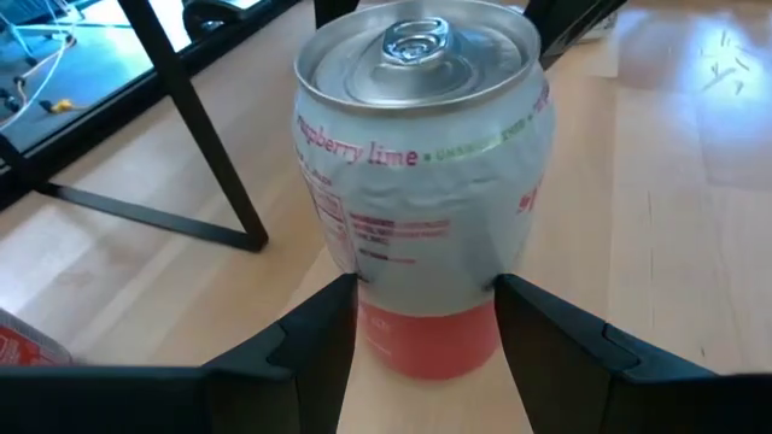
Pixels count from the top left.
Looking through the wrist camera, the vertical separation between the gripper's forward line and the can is 0.036 m up.
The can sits 0.080 m from the camera.
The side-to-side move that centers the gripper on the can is 0.004 m to the left.
